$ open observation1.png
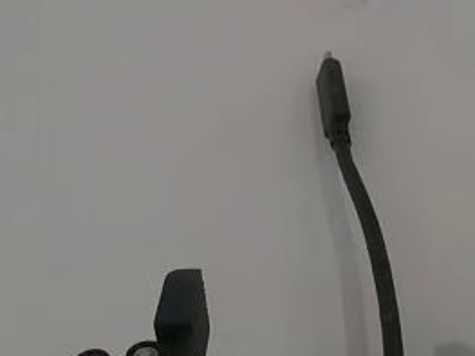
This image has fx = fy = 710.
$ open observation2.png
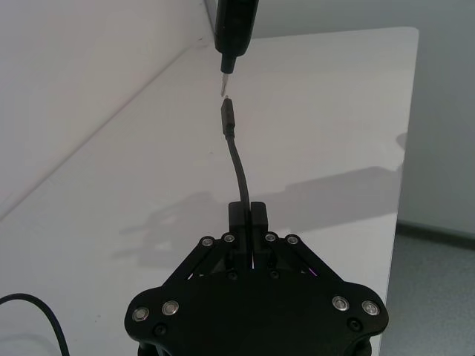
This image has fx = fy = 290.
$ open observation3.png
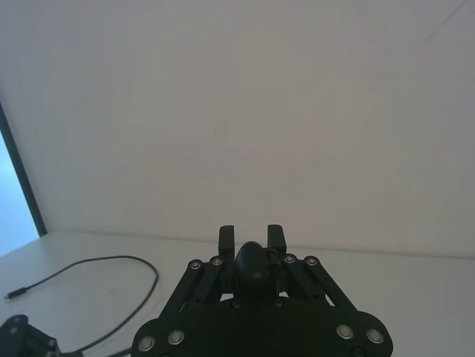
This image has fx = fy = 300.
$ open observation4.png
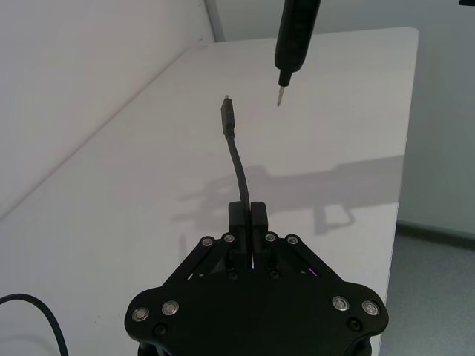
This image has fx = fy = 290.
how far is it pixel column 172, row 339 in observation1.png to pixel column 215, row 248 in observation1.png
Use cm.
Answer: 9.5
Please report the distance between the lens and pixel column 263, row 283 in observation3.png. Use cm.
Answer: 13.0
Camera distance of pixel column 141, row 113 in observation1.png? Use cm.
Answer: 30.5
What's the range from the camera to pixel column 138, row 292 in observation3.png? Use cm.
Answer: 54.4
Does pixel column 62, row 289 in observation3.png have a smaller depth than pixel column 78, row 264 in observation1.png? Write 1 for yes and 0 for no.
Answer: 0
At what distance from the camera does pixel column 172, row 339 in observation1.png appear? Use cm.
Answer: 15.6
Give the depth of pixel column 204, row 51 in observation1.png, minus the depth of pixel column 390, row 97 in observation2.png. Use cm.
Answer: -15.3
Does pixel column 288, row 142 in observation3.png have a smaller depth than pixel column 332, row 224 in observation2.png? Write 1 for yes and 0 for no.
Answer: 0
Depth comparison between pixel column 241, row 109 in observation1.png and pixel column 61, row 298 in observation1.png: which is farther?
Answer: pixel column 241, row 109 in observation1.png
